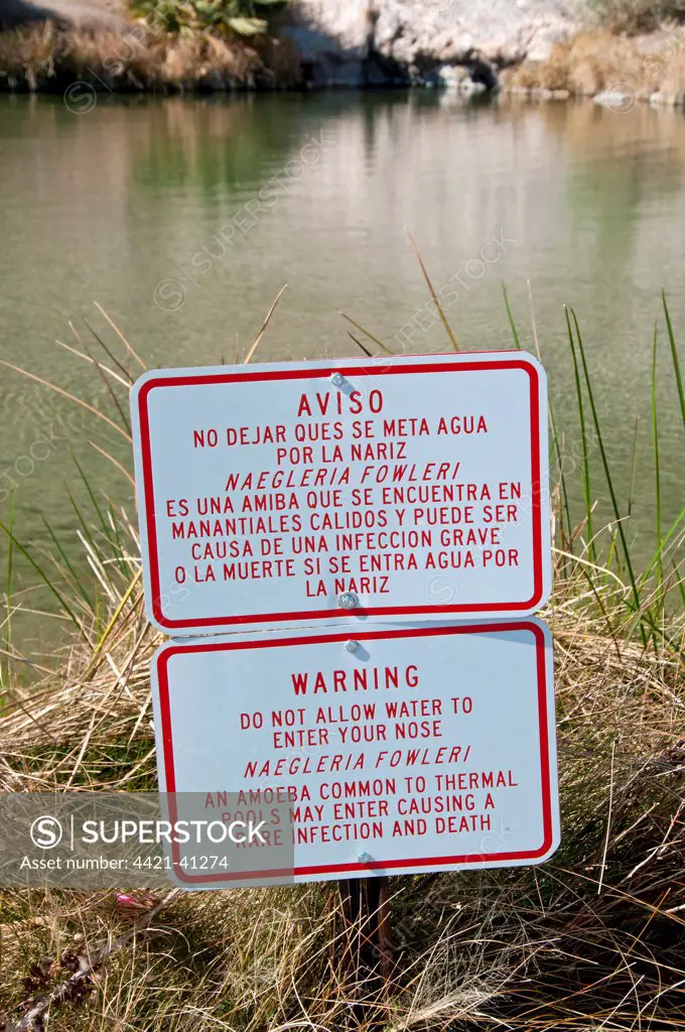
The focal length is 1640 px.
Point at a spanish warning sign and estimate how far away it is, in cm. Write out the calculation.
Pixel: (343, 491)
Endpoints: (138, 501), (547, 479)
Apparent span = √((547 - 138)² + (501 - 479)²) = 410 px
Real span ≈ 45.7 cm
Distance from the camera = focal length · real span / apparent span = 1640 · 45.7 / 410 = 182.8 cm
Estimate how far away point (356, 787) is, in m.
1.87
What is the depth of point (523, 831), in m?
1.88
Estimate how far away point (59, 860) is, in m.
2.10
